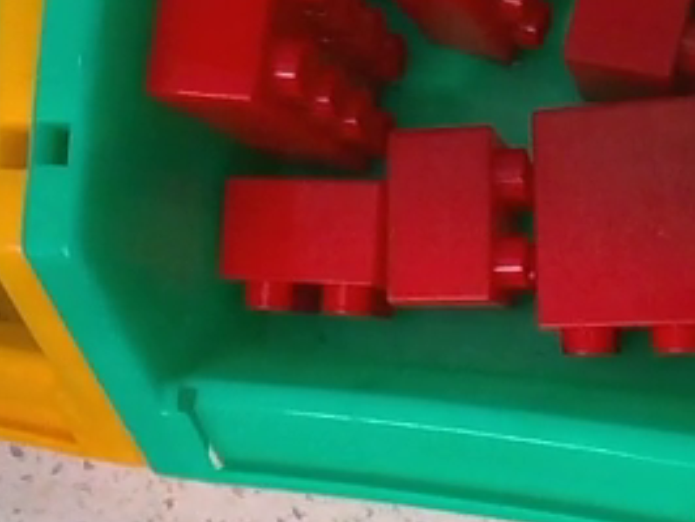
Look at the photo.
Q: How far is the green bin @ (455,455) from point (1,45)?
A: about 10 centimetres
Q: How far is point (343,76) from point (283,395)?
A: about 6 centimetres
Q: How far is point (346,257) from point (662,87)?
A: about 6 centimetres
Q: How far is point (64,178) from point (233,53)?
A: about 3 centimetres
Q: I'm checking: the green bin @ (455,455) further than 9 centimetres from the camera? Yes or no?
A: yes
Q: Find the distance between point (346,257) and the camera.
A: about 19 centimetres
